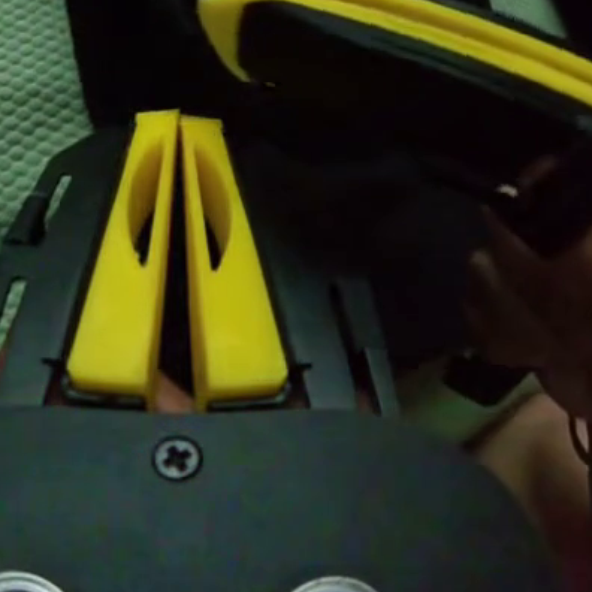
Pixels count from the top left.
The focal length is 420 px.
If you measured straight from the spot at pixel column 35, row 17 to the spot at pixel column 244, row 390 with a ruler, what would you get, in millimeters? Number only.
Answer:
184
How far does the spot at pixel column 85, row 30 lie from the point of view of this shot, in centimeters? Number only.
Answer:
14.4
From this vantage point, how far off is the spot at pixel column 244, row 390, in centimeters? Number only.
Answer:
7.3
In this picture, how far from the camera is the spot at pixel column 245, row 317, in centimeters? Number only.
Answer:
7.8
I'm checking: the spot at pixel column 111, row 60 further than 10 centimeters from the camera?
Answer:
Yes
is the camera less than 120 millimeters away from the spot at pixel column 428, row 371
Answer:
No
